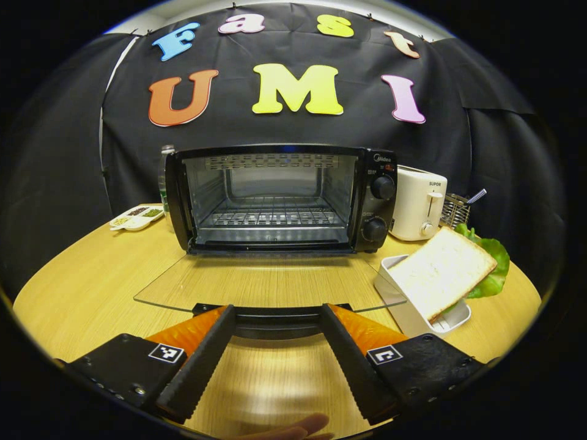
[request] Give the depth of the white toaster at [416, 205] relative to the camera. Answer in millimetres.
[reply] 314 mm
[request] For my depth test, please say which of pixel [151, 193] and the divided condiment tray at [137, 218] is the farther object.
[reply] Pixel [151, 193]
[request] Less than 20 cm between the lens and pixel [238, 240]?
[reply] No
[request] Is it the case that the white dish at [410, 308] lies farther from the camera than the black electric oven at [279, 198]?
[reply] No
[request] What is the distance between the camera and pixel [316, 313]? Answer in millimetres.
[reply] 137 mm
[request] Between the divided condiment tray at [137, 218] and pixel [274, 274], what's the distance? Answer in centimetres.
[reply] 42.1 cm
